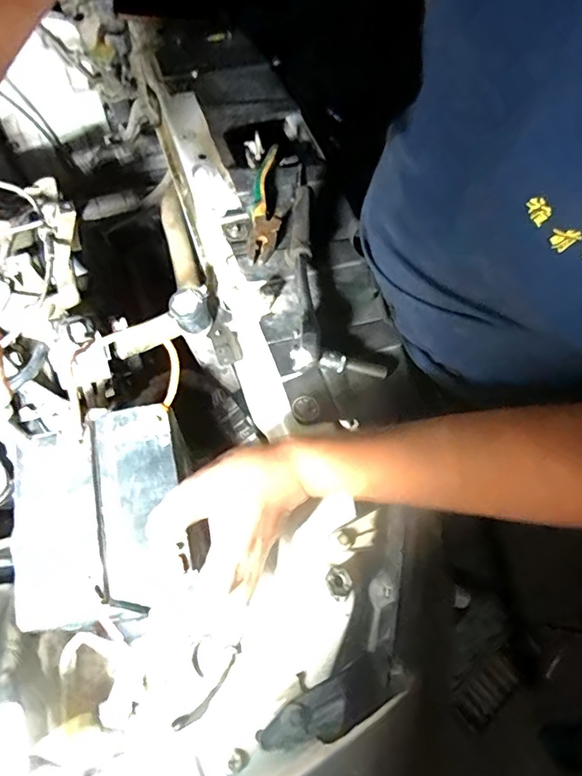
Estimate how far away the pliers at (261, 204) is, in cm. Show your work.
Opposite edges: (268, 149), (264, 261)
Actual size parallel to the image plane ≈ 14.1 cm
Size in the image = sqrt((268 - 264)^2 + (261 - 149)^2) = 112 px
Focal length ≈ 490 px
Depth = focal length * actual size / size in the image = 490 * 14.1 / 112 = 61.7 cm
